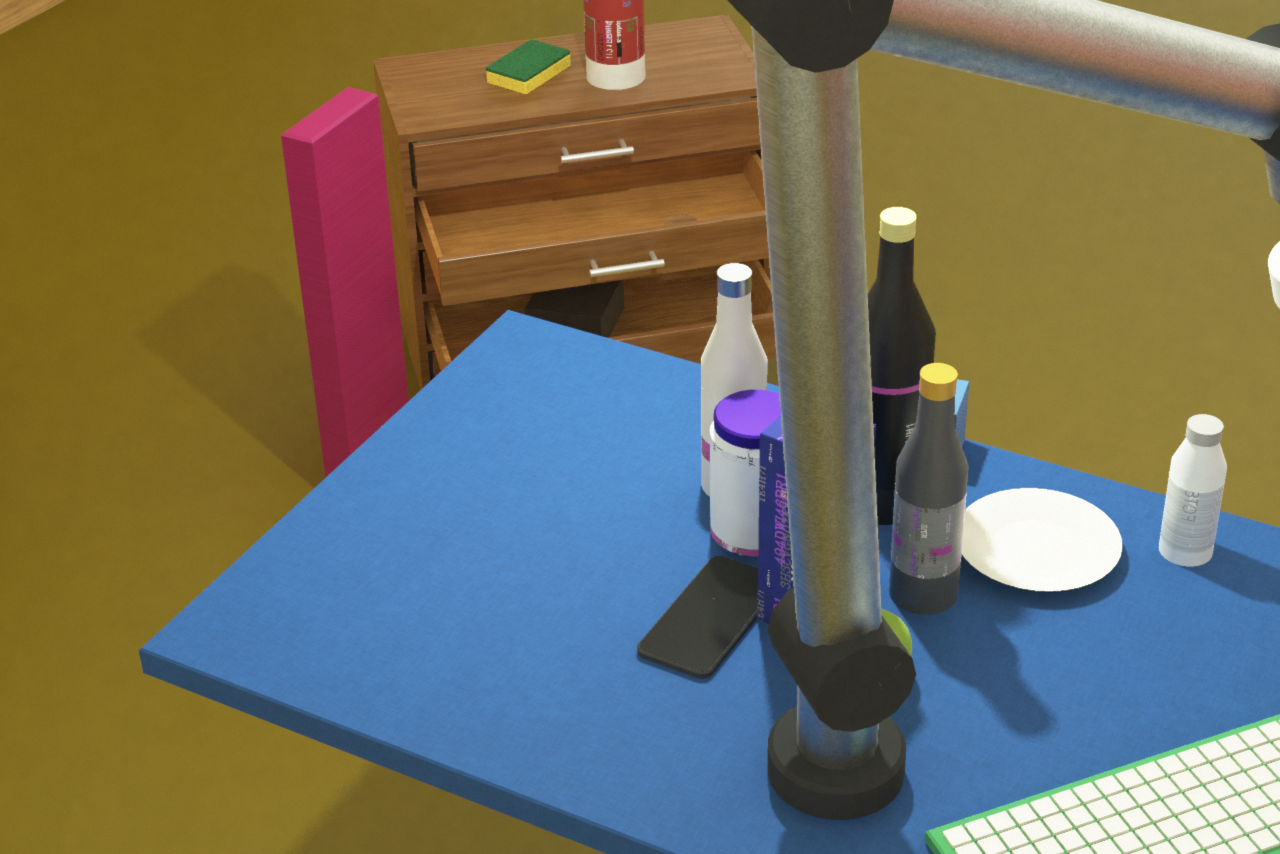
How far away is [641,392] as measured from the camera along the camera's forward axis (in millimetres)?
2172

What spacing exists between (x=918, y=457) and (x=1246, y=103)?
1.472 feet

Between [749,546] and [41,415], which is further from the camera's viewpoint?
[41,415]

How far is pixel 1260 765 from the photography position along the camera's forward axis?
171.0 centimetres

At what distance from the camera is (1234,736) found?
1.733 meters

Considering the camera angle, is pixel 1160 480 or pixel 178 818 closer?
pixel 178 818

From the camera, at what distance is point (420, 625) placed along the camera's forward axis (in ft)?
6.201

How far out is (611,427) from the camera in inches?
83.63

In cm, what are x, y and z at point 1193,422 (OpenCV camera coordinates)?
(47.4, -0.4, 187.5)

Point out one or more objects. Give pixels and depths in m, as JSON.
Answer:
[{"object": "bottle", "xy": [1194, 494], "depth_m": 1.888}, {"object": "plate", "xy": [1040, 539], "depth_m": 1.962}]

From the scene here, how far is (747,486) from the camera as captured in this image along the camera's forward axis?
6.248 ft

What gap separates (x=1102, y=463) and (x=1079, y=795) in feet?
5.224

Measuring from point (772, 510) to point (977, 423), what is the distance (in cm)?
155.8

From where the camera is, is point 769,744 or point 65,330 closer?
point 769,744

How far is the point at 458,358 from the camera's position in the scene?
2.228 meters

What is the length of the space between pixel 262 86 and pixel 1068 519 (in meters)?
2.674

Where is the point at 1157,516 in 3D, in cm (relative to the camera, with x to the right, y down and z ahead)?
(47.1, 8.1, 199.2)

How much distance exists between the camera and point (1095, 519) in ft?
6.462
